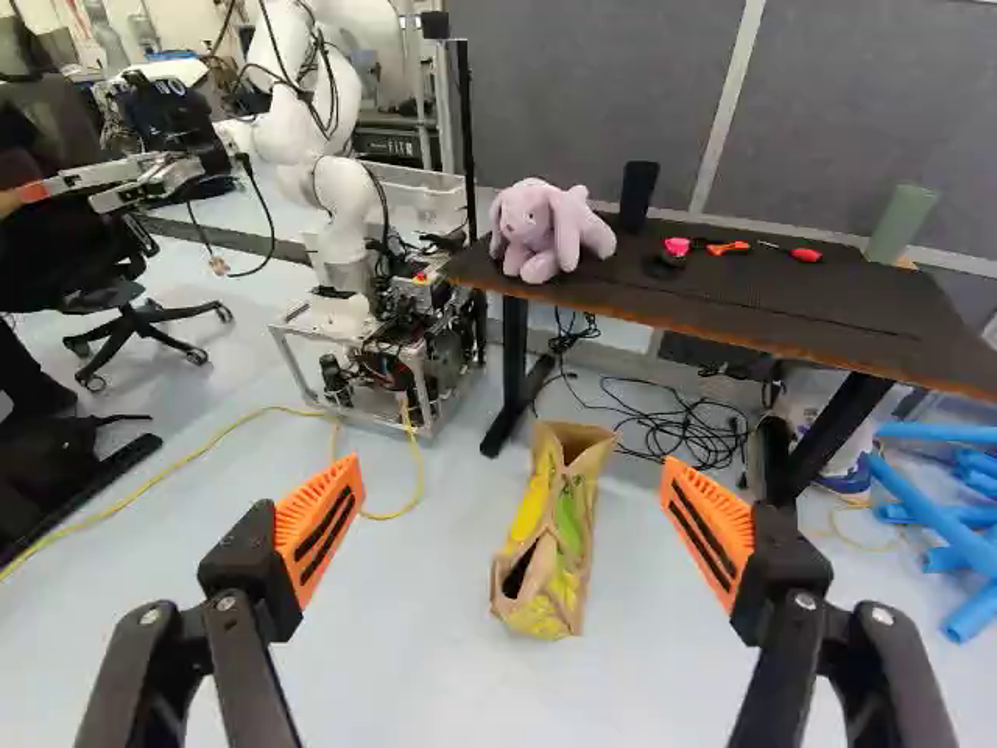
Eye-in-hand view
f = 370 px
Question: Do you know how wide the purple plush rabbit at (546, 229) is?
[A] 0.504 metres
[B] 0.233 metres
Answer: [B]

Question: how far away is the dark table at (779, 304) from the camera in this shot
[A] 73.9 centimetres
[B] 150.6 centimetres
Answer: [A]

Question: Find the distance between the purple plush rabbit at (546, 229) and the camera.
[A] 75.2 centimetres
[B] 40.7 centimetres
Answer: [A]

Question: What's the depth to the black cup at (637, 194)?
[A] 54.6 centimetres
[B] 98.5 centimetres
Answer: [B]

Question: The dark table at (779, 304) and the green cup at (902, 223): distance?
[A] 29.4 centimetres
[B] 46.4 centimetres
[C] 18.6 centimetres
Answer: [B]

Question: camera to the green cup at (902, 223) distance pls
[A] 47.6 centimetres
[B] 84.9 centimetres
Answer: [B]

